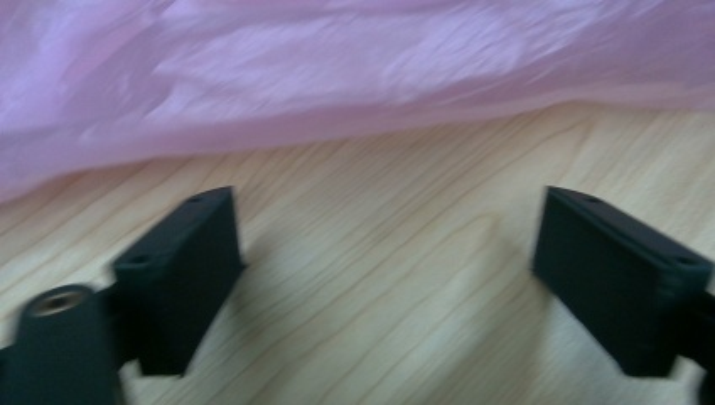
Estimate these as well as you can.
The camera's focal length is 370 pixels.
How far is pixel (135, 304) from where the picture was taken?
2.4 in

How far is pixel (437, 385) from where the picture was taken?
3.5 in

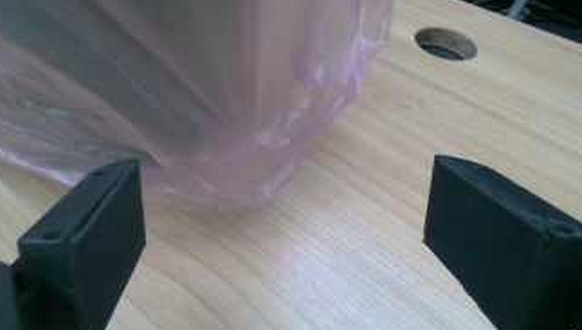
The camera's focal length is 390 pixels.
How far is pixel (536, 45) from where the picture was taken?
13.3 in

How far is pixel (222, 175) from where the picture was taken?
6.5 in

